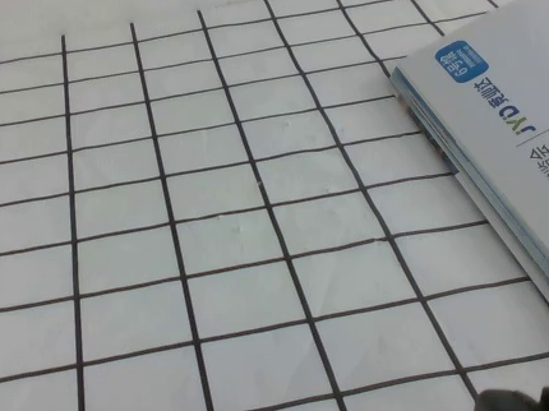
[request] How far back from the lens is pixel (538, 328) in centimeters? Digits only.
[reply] 30.3
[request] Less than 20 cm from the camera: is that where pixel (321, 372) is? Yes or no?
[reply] No.
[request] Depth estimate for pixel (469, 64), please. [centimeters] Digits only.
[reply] 44.2
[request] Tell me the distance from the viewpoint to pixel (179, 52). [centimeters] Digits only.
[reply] 48.2
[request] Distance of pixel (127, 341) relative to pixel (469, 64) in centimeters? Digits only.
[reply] 25.5
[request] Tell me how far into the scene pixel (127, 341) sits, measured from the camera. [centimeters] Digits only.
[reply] 30.5
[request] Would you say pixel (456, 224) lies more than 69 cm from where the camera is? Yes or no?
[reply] No.
